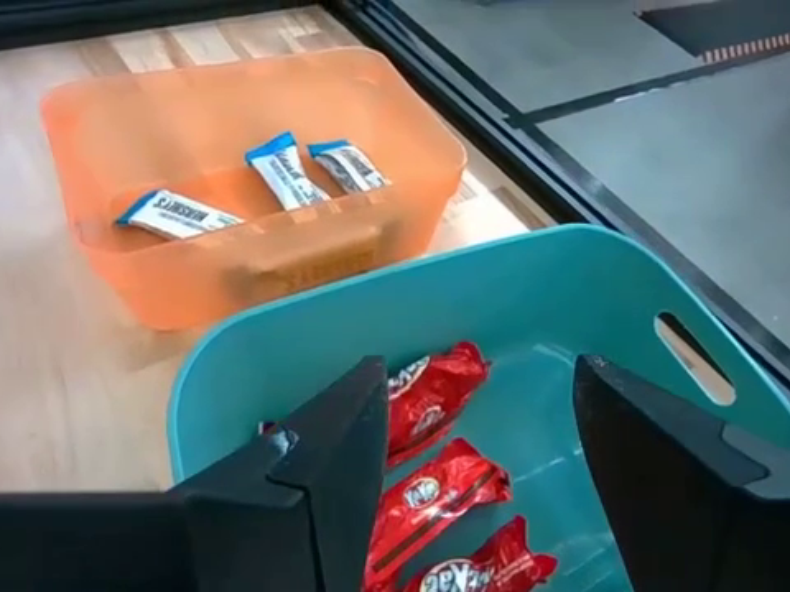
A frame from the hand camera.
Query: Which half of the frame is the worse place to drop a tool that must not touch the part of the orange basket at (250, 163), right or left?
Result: left
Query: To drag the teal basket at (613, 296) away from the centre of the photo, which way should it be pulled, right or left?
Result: right
